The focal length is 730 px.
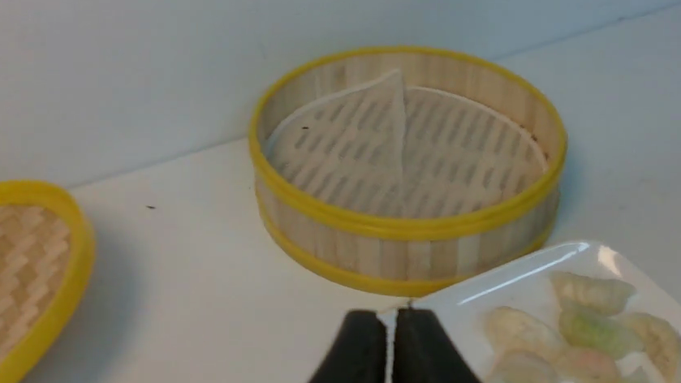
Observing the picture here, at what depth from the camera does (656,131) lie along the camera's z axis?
27.46 inches

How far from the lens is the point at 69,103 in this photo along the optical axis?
0.60 metres

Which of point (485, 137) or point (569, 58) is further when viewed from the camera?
point (569, 58)

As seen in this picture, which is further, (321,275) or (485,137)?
(485,137)

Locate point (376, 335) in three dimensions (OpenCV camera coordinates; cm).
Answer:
(0.5, 2.0, 10.3)

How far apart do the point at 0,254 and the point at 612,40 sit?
674 millimetres

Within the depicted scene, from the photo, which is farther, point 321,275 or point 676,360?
point 321,275

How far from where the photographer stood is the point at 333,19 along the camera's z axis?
67.2 cm

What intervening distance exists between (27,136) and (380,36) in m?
0.33

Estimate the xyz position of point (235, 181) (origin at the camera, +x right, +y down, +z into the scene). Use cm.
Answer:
(-9.1, -0.9, 64.0)

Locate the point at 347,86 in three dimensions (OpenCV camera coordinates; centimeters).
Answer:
(0.7, -9.9, 69.0)

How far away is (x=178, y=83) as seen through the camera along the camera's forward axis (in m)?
0.63

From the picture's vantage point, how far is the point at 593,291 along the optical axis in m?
0.50

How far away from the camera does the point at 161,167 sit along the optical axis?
657mm

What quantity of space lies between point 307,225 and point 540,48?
43.2 centimetres

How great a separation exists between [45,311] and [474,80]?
42.2 centimetres

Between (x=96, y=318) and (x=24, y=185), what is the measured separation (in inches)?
4.65

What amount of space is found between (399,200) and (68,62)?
10.90 inches

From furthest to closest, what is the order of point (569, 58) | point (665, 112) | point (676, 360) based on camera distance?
1. point (569, 58)
2. point (665, 112)
3. point (676, 360)

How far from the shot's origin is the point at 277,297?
53.4 cm

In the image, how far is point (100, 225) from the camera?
599 mm

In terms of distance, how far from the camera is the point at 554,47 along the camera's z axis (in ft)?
2.71

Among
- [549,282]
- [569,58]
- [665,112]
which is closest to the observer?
[549,282]
